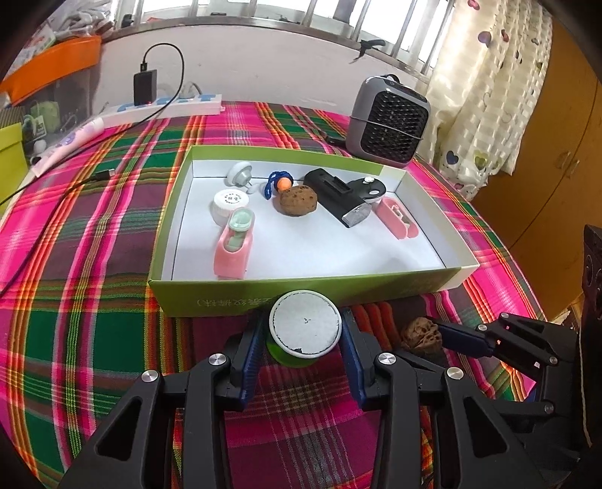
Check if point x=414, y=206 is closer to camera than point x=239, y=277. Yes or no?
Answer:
No
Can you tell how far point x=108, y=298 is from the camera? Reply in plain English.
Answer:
That's 10.8 cm.
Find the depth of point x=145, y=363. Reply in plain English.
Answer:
It's roughly 9.4 cm from the lens.
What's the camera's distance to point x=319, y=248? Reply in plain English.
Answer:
Depth: 17.7 cm.
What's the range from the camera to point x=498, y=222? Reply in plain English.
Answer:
Approximately 74.2 cm.
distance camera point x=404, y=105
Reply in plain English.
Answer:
It's roughly 24.5 cm from the lens.
